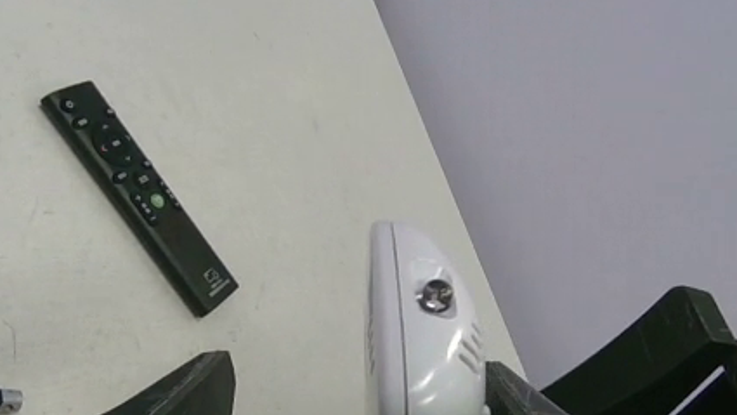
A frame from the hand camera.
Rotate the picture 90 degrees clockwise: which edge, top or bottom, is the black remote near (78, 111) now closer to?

top

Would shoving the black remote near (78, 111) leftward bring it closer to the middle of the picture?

no

